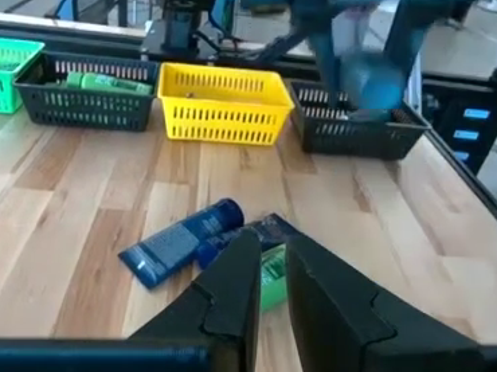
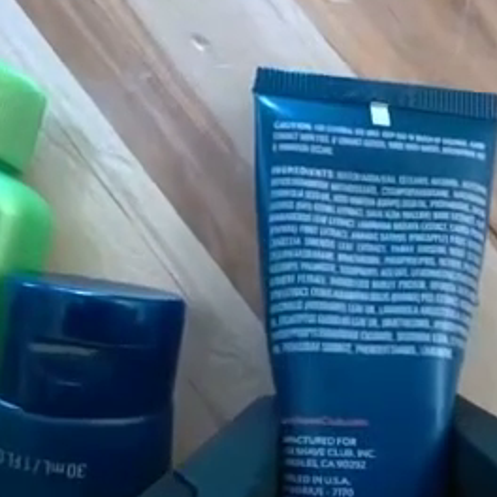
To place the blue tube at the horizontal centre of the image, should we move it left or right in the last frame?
Left
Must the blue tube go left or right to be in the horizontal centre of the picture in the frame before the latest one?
Right
